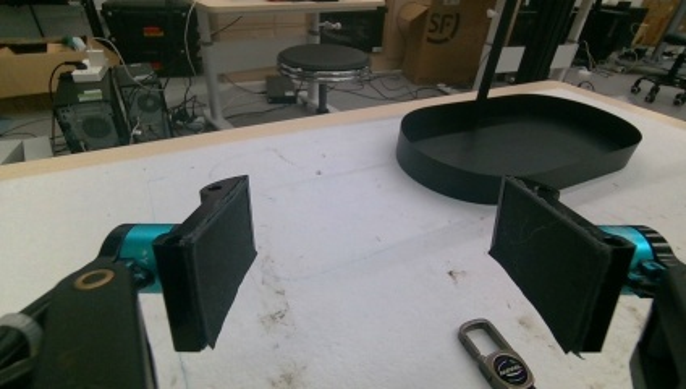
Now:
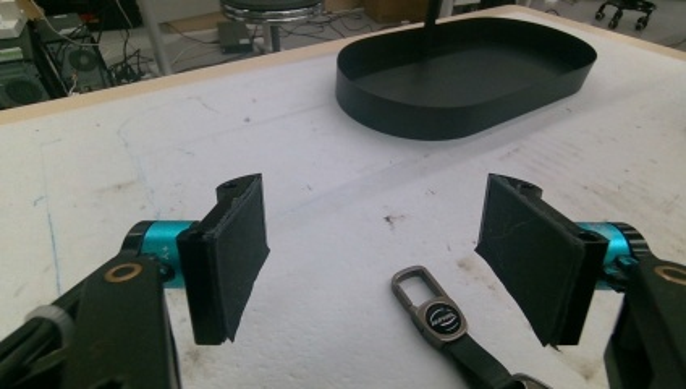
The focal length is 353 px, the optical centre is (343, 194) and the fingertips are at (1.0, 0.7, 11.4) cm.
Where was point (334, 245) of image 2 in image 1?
[404, 293]
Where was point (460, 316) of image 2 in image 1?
[526, 369]
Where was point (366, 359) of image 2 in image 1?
out of view
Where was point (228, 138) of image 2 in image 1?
[304, 188]
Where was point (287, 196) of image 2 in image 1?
[359, 245]
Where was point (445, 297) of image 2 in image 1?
[510, 350]
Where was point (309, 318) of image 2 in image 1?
[386, 357]
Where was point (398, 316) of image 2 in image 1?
[467, 363]
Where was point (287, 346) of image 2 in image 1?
[367, 379]
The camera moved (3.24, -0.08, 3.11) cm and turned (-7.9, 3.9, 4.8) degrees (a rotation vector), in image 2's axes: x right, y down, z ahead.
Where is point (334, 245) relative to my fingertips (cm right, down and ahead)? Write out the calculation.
In image 1: (404, 293)
Lens distortion: small
Without the rotation = (404, 293) rotated by (7.9, -3.9, -4.8) degrees = (384, 237)
Parallax in x = 384 - 334 = 50 px
Pixels from centre = 384 - 343 = 41 px
Depth = (focal length * move right - pixels from centre * move ahead) / parallax = (353 * 3.24 - 41 * 3.11) / 50 = (1143.72 - 127.51) / 50 = 1016.21 / 50 = 20.3 cm
Right of the camera = (x - centre x) * depth / focal length = (334 - 343) * 20.3 / 353 = -0.5 cm
Down from the camera = (y - centre y) * depth / focal length = (245 - 194) * 20.3 / 353 = 2.9 cm
Offset = (right, down, depth) - fingertips = (-0.5, 2.9, 20.3) - (1.0, 0.7, 11.4) = (-1.5, 2.2, 8.9) cm
Between the fingers? no
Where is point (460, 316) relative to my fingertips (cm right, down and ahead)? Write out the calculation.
In image 1: (526, 369)
Lens distortion: small
Without the rotation = (526, 369) rotated by (7.9, -3.9, -4.8) degrees = (499, 294)
Parallax in x = 499 - 460 = 39 px
Pixels from centre = 499 - 343 = 156 px
Depth = (focal length * move right - pixels from centre * move ahead) / parallax = (353 * 3.24 - 156 * 3.11) / 39 = (1143.72 - 485.16) / 39 = 658.56 / 39 = 16.9 cm
Right of the camera = (x - centre x) * depth / focal length = (460 - 343) * 16.9 / 353 = 5.6 cm
Down from the camera = (y - centre y) * depth / focal length = (316 - 194) * 16.9 / 353 = 5.8 cm
Offset = (right, down, depth) - fingertips = (5.6, 5.8, 16.9) - (1.0, 0.7, 11.4) = (4.6, 5.1, 5.5) cm
Between the fingers? no
